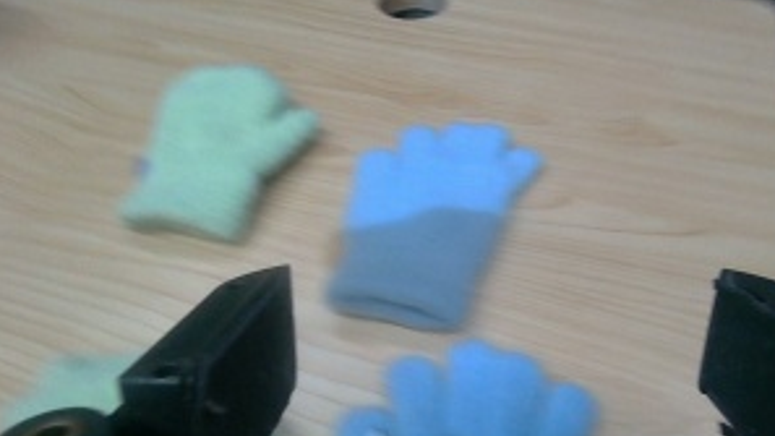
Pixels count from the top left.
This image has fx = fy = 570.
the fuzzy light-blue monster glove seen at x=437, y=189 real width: 2.9 inches
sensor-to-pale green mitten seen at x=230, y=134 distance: 11.1 inches
